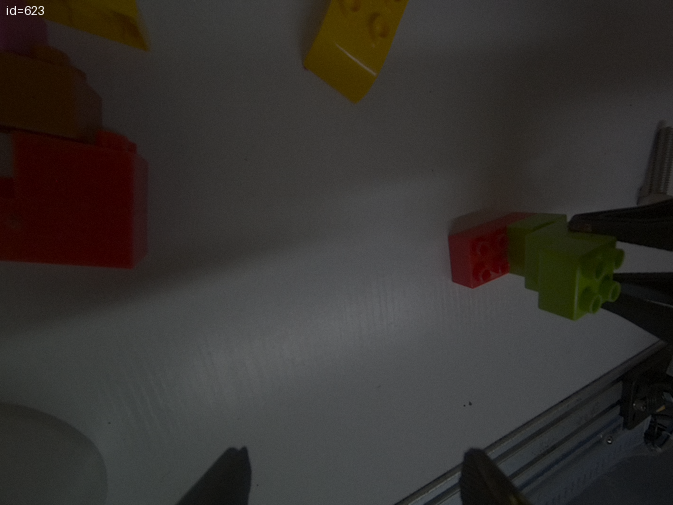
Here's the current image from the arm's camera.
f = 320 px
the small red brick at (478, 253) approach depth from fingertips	12.1 centimeters.
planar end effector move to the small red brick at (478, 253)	Right: 7.5 centimeters and up: 1.6 centimeters.
